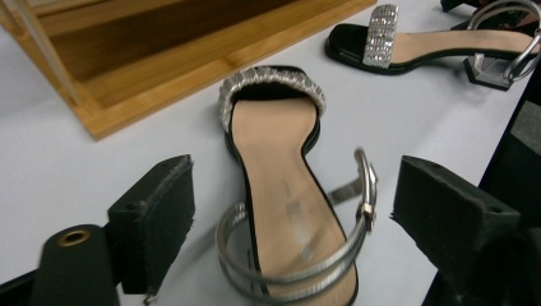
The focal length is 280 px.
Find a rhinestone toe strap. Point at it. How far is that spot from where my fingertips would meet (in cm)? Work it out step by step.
Where the fingertips would meet: at (294, 171), depth ≈ 11.4 cm
Rhinestone toe strap: at (382, 27), depth ≈ 32.4 cm
Forward = object depth − fingertip depth = 32.4 − 11.4 = 21.0 cm
Right of the fingertips ≈ 12.1 cm
Down from the fingertips ≈ -15.6 cm
Distance = √(forward² + right² + down²) = √(21.0² + 12.1² + (-15.6)²) = 28.8 cm
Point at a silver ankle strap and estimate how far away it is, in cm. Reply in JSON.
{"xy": [333, 268], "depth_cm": 13.6}
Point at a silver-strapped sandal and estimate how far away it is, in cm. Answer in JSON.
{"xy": [291, 202], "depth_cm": 17.4}
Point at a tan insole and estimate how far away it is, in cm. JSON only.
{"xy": [299, 236], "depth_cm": 15.7}
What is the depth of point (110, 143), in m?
0.234
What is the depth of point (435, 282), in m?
0.198
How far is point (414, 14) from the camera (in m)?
0.453
